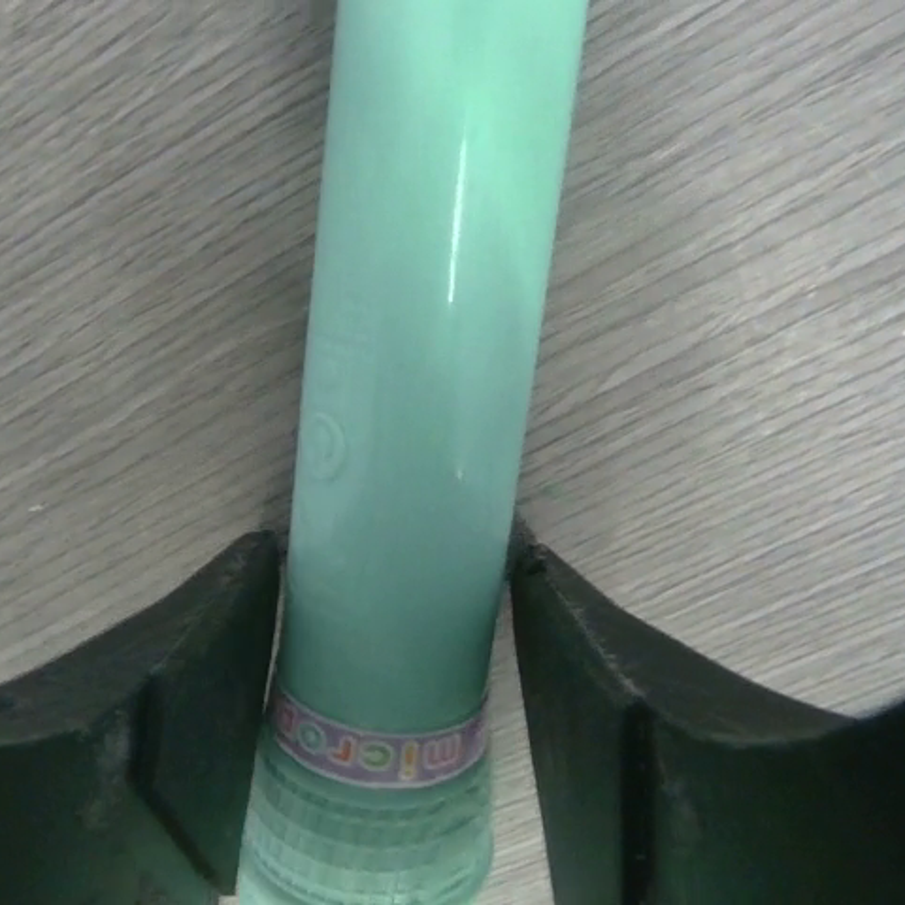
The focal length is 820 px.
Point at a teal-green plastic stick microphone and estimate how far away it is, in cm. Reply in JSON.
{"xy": [457, 70], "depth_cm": 10.4}
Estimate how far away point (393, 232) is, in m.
0.110
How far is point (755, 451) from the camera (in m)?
0.141
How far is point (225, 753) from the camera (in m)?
0.102
